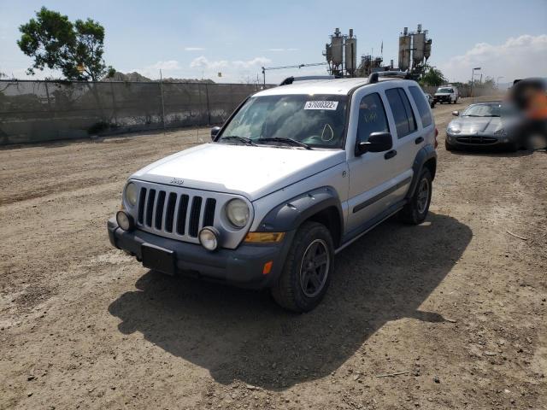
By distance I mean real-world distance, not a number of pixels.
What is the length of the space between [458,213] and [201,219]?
4691 millimetres

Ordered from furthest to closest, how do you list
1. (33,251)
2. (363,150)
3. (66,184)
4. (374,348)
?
(66,184), (33,251), (363,150), (374,348)

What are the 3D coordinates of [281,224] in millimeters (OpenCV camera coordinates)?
(61, 144, 3119)

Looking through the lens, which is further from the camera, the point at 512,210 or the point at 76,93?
the point at 76,93

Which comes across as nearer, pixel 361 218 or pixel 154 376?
pixel 154 376

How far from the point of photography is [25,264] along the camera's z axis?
15.5 feet

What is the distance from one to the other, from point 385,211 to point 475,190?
12.8 feet

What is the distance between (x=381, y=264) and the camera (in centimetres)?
463

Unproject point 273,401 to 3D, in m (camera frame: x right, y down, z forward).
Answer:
(0.00, 1.24, 2.62)

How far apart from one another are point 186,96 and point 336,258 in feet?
65.7

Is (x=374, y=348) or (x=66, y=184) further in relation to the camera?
(x=66, y=184)

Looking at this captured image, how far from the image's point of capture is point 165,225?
3.41 meters

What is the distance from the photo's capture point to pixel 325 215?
374 cm

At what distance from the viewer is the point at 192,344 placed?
3197 millimetres

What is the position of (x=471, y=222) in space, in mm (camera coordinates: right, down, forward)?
(2842, 252, 5996)

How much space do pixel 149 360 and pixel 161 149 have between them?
38.0 ft

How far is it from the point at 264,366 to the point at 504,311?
2205 millimetres

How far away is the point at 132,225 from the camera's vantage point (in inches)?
142

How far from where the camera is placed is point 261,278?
3.10 m

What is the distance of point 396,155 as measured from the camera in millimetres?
4832

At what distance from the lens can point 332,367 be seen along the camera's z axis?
9.62 ft

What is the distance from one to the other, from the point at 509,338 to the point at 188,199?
2.74 m

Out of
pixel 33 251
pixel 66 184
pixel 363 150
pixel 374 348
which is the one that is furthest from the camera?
pixel 66 184
